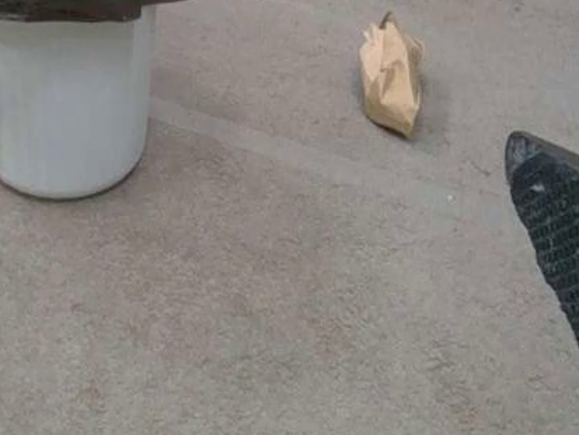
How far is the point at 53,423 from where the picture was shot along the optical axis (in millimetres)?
512

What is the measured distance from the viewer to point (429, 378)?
62.1cm

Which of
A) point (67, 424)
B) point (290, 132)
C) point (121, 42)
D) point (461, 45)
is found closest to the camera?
point (67, 424)

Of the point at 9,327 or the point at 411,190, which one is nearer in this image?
the point at 9,327

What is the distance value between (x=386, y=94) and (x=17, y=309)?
0.523 metres

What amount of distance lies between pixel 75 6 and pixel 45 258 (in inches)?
7.19

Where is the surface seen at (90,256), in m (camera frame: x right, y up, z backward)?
(-0.192, -0.029, -0.648)

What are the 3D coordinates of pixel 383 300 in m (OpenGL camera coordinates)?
(0.085, -0.059, -0.681)

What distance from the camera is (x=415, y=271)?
0.722 m

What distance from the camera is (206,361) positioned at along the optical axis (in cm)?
58.4

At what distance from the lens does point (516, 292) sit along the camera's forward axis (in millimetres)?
725

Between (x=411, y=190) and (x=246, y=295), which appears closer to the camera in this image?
(x=246, y=295)

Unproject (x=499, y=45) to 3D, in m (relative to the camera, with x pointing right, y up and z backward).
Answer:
(0.337, 0.212, -1.185)

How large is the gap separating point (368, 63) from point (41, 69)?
1.550 feet

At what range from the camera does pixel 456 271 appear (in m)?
0.734

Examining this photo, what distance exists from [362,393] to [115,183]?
0.314 metres

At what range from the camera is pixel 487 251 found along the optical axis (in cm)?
76.6

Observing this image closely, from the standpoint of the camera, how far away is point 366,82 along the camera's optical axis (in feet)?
3.080

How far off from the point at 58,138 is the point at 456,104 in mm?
568

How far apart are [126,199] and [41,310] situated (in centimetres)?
15.8

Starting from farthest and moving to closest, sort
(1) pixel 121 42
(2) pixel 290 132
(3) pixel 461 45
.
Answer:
(3) pixel 461 45 > (2) pixel 290 132 > (1) pixel 121 42

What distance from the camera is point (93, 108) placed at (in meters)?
0.675

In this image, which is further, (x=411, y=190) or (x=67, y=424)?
(x=411, y=190)
